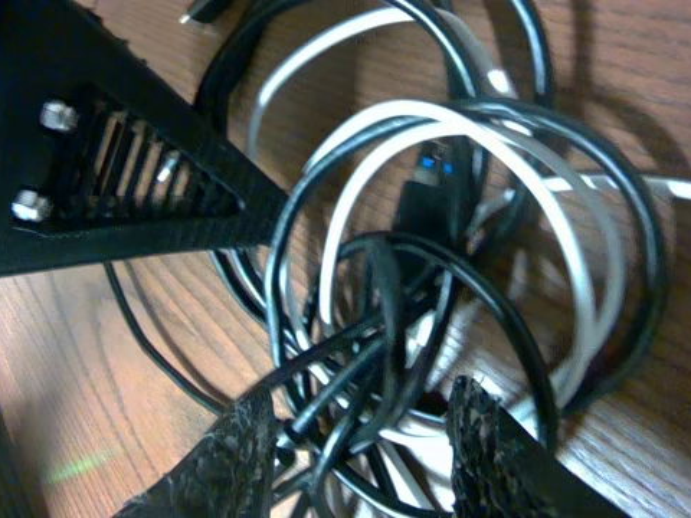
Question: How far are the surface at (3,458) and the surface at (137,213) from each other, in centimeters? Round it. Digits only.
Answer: 34

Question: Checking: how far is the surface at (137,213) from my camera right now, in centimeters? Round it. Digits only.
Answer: 12

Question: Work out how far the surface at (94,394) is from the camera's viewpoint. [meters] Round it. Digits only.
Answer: 0.26

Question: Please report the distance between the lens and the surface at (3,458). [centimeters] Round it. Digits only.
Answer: 34

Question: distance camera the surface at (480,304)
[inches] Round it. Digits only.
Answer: 5

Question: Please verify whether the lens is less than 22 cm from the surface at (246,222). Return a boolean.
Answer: true

